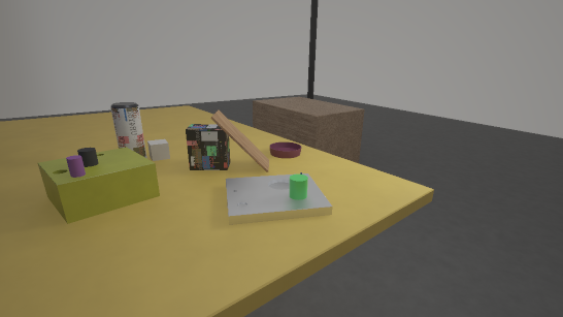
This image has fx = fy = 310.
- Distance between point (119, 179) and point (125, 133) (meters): 0.21m
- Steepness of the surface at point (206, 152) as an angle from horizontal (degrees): 90°
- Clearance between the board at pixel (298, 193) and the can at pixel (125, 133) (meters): 0.24m
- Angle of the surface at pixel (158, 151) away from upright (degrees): 0°
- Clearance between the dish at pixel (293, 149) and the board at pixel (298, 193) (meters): 0.14m
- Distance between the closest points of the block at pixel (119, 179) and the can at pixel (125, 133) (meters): 0.06m
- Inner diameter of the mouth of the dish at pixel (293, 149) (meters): 0.08m
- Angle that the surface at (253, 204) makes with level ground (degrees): 0°
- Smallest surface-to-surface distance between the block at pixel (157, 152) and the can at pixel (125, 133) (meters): 0.01m
